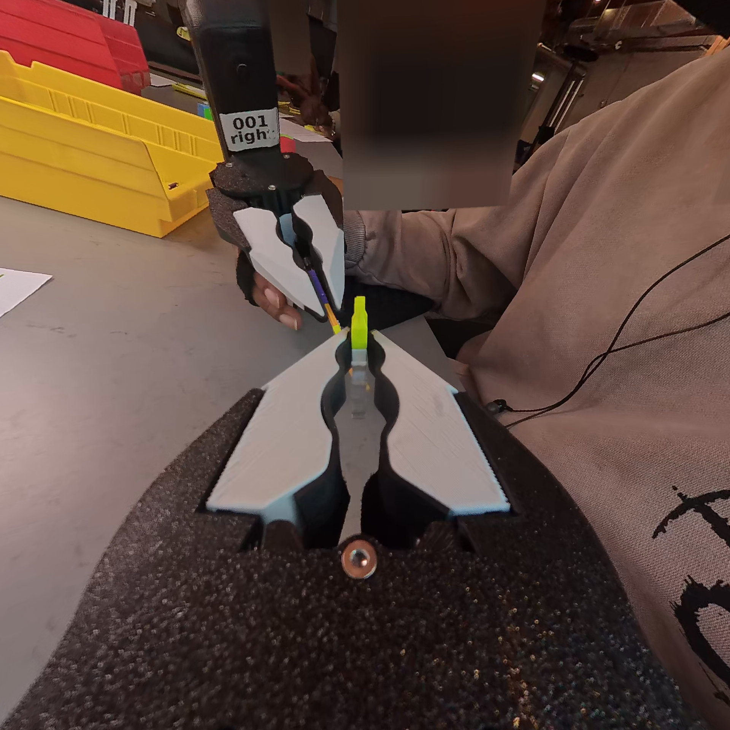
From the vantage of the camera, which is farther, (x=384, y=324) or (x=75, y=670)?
(x=384, y=324)

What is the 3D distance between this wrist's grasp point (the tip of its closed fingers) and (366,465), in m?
0.11

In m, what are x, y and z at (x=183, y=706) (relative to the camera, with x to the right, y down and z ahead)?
(-0.022, 0.042, 0.038)

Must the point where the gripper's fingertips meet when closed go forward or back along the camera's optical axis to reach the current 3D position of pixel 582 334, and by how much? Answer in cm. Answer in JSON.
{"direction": "forward", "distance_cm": 7.9}

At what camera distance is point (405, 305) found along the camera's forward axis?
0.39m

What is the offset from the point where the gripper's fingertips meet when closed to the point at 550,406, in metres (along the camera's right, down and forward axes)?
(0.148, 0.047, 0.091)

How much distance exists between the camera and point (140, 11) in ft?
3.41

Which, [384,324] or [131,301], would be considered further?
[384,324]

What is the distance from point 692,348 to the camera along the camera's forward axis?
6.97 inches

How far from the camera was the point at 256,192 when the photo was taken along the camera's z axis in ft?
0.71

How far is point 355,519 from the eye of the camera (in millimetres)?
193

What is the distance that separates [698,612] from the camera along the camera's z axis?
15.1cm

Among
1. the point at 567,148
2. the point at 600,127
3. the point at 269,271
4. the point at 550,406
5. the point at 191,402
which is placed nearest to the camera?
the point at 269,271

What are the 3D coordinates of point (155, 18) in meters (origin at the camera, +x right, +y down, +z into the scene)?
(-0.733, -1.211, 1.070)

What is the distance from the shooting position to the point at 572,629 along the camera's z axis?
0.04 m

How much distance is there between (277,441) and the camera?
0.08 m

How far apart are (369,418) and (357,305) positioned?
0.14 meters

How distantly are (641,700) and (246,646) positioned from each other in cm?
5.2

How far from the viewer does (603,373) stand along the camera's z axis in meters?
0.21

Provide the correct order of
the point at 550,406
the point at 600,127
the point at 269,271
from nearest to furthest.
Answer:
1. the point at 269,271
2. the point at 550,406
3. the point at 600,127

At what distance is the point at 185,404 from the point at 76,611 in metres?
0.12

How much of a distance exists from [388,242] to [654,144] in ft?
0.75

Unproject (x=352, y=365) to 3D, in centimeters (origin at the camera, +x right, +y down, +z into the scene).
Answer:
(-0.5, 0.0, 13.1)

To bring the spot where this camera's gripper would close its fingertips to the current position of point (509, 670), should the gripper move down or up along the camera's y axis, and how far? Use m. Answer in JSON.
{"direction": "down", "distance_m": 0.055}

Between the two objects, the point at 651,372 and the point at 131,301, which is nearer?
the point at 651,372

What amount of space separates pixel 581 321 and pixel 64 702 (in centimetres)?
29.3

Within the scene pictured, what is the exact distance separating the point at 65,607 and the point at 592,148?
47.1 centimetres
